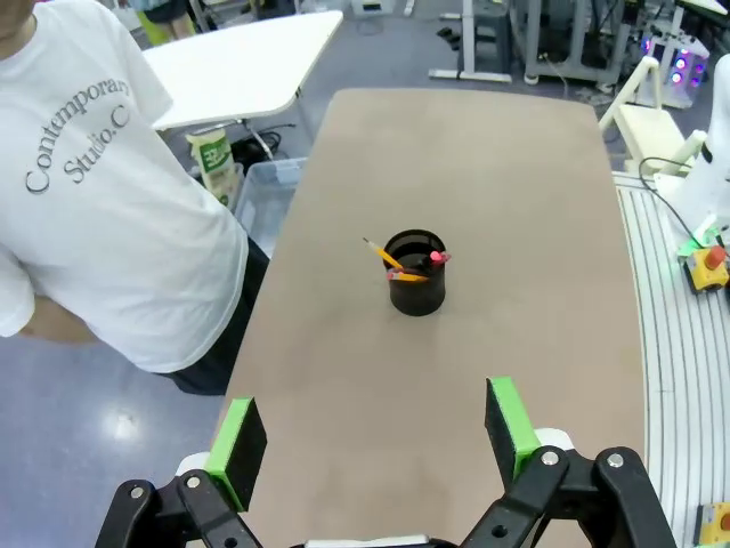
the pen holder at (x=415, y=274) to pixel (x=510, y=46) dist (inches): 95.8
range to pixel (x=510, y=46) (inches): 88.3
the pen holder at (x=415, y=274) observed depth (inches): 20.7
